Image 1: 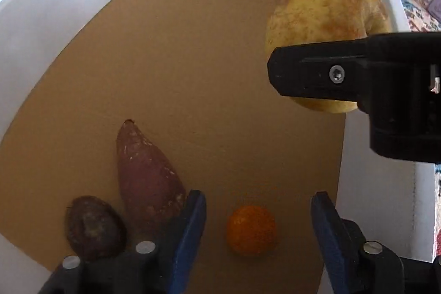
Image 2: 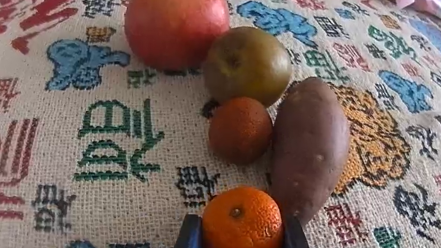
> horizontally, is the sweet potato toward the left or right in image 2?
right
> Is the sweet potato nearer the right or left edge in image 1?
left
